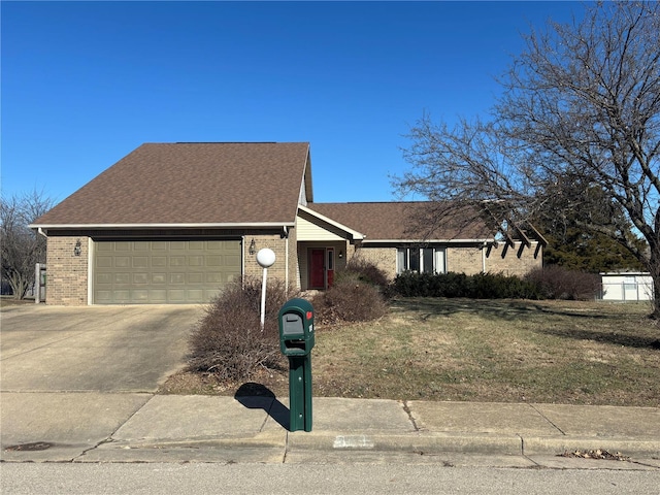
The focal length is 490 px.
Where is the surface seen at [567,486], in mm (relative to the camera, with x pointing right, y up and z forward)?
(2007, -2015, 4141)

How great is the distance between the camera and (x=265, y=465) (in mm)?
4508

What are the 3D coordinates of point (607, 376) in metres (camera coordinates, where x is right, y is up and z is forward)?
(4.12, -1.92, 7.28)

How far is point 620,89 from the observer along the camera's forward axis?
1123 centimetres

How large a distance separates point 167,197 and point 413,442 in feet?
45.3

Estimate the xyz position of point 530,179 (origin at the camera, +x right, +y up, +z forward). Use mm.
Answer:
(5009, 1687, 12250)

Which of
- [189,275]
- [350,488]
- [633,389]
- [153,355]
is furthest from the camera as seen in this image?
[189,275]

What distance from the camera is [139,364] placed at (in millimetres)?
7895

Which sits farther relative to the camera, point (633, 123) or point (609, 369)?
point (633, 123)

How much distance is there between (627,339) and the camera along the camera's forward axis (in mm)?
10047

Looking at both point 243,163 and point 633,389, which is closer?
point 633,389

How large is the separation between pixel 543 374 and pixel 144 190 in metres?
14.3

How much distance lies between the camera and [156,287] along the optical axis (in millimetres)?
15336

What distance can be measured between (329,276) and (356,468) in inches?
718

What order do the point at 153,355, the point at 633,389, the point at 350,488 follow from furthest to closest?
the point at 153,355 > the point at 633,389 > the point at 350,488

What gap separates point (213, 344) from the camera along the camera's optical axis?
7020mm

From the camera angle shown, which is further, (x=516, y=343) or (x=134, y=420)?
(x=516, y=343)

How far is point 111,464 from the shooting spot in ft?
14.9

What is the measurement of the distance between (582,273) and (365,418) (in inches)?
750

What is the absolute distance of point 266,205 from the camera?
16.0m

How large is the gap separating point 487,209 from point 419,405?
27.1ft

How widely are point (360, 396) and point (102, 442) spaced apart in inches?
121

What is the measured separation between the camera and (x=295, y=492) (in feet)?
13.0
